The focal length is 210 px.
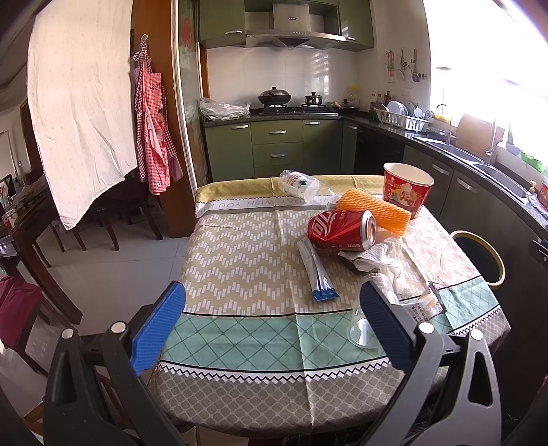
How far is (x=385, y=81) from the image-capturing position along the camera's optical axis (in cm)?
149.0

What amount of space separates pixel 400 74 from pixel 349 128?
2.636ft

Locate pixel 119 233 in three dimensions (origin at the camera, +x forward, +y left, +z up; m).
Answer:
(1.659, 1.483, -0.080)

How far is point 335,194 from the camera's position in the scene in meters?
0.545

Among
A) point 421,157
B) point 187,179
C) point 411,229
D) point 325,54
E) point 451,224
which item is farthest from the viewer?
point 325,54

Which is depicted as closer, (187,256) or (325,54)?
(187,256)

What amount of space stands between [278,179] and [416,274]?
16.66 inches

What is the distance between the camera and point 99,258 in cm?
137.6

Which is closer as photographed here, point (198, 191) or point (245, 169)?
point (198, 191)

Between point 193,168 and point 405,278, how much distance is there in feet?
4.285

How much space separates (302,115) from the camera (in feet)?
5.471

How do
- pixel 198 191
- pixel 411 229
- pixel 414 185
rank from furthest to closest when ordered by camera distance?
pixel 198 191 > pixel 411 229 > pixel 414 185

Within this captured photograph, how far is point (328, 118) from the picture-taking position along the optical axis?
1.693m

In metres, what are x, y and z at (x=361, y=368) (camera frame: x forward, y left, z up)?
(0.194, -0.107, -0.174)

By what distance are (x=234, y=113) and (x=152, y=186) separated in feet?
3.266

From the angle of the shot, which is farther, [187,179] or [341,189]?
[187,179]

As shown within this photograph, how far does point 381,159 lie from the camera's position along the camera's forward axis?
1277 millimetres

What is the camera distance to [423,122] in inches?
46.41

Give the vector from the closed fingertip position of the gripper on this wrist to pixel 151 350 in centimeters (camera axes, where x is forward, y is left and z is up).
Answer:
(-6.3, 5.1, -1.9)

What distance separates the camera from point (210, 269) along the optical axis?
349 millimetres

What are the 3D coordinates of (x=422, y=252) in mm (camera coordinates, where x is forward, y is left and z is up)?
(344, -302, -56)

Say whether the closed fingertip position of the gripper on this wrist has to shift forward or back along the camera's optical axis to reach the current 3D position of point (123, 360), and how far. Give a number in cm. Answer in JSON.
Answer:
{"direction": "back", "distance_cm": 8.4}

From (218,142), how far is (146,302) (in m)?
1.381

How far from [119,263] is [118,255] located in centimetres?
12.0

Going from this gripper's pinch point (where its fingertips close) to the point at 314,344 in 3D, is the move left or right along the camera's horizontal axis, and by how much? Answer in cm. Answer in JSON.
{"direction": "right", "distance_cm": 5.4}

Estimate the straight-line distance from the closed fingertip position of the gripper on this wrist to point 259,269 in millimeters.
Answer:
220

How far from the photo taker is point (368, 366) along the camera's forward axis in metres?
0.195
